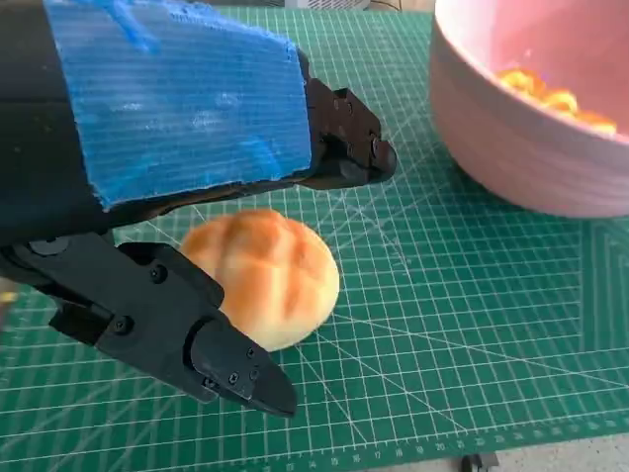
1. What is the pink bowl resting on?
A green cutting mat
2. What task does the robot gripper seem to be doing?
Picking up a bread roll
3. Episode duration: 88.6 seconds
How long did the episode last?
88.6 seconds
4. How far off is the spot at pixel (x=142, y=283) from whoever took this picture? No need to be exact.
8 cm
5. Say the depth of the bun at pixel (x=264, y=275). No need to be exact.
15 cm
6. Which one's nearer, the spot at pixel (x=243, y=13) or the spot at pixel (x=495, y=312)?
The spot at pixel (x=495, y=312)
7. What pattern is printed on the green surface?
It has a grid of thin pale lines with some diagonal lines crossing it.
